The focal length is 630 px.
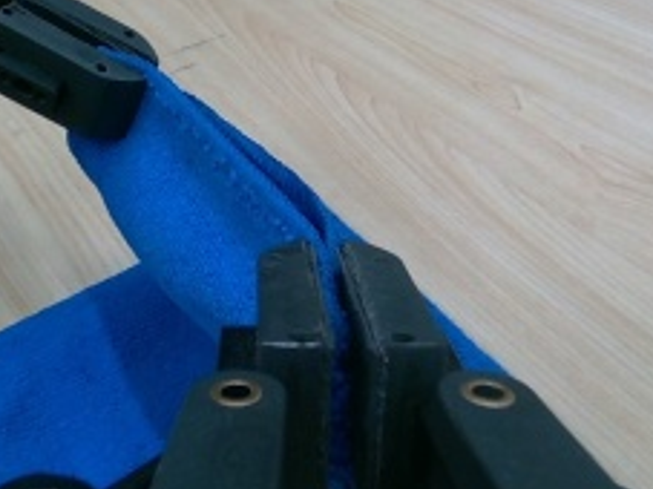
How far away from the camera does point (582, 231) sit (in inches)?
10.56

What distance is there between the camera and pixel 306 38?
382 millimetres

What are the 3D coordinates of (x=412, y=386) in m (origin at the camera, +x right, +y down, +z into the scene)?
(0.010, 0.017, 0.074)

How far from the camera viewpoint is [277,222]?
11.3cm

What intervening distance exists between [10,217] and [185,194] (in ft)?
0.547

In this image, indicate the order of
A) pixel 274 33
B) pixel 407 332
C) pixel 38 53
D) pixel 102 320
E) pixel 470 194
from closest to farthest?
pixel 407 332, pixel 38 53, pixel 102 320, pixel 470 194, pixel 274 33

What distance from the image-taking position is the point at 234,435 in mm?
60

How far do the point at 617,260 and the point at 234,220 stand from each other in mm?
187

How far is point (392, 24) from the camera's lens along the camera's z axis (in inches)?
15.47

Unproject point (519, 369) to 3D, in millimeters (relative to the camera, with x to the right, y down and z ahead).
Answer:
(66, 43, 222)

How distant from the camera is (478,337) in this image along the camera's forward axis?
9.07 inches

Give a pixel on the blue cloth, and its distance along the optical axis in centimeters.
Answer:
(191, 211), 14.5 centimeters

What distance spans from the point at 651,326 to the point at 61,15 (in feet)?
0.726

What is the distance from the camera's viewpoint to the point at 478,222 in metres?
0.272

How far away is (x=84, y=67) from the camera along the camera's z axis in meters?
0.154

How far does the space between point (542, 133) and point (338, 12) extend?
0.163 meters

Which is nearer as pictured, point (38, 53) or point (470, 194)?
point (38, 53)
